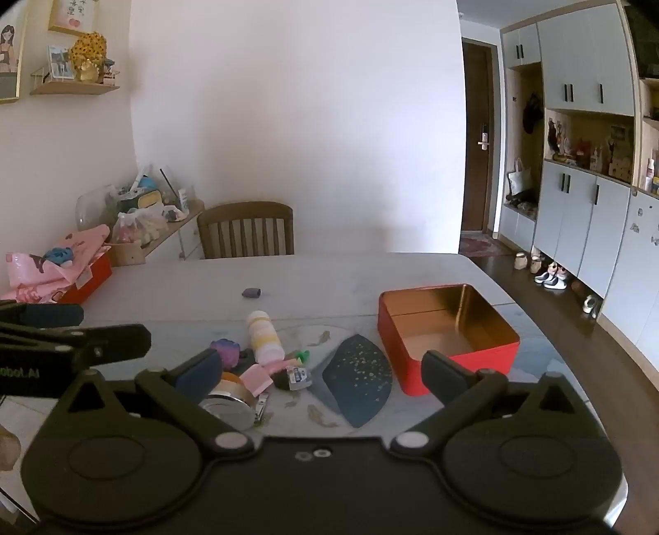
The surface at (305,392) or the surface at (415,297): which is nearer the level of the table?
surface at (305,392)
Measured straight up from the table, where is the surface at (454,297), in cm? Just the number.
3.8
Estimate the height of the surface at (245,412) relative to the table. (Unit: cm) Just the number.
3.8
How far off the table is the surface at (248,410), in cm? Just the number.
4.1
